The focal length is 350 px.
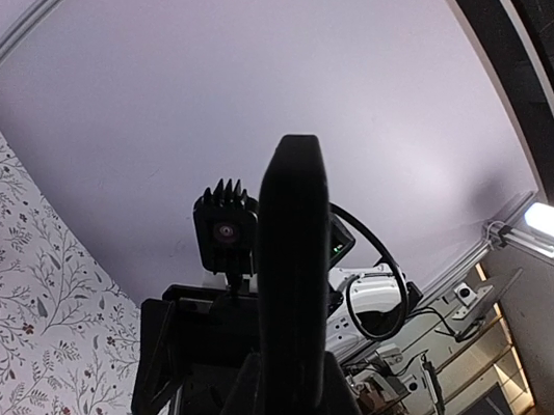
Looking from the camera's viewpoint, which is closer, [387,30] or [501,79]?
[387,30]

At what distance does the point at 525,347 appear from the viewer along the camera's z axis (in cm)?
409.9

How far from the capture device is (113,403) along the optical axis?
0.412 meters

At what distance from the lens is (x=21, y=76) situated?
557 millimetres

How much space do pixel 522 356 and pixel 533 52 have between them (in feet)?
16.175

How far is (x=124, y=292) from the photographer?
64.1cm

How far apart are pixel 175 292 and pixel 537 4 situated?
8.453 ft

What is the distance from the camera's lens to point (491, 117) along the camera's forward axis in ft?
2.363

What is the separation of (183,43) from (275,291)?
0.643m

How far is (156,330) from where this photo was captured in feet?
0.624

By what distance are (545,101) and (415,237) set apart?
7.198 feet

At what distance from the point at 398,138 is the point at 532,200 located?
0.432 meters

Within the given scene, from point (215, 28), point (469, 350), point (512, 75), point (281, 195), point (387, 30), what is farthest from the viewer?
point (469, 350)

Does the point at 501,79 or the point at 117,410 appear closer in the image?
the point at 117,410

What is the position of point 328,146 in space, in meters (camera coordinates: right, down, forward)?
(0.102, -0.119, 0.682)

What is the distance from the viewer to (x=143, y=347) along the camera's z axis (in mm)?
179

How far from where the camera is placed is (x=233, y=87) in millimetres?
630

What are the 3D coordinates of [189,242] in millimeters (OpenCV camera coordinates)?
(-173, 70, 685)

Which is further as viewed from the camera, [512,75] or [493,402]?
[493,402]

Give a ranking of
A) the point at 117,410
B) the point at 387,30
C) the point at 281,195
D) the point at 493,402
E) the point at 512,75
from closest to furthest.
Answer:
1. the point at 281,195
2. the point at 117,410
3. the point at 387,30
4. the point at 512,75
5. the point at 493,402

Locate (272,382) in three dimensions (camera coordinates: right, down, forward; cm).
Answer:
(-0.1, 3.9, 7.3)

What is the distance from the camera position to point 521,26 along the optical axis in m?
1.470
